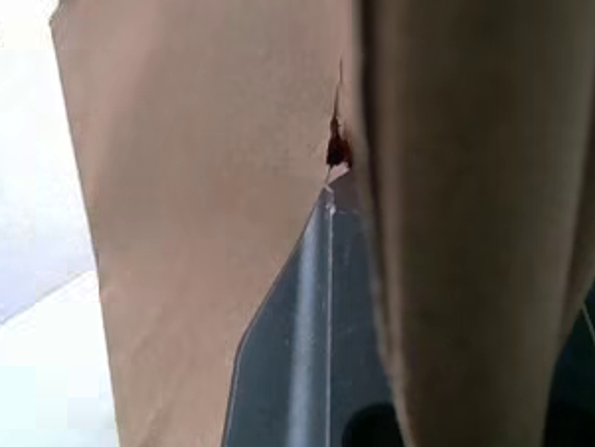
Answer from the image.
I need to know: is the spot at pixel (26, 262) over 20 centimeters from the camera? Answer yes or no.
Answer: Yes
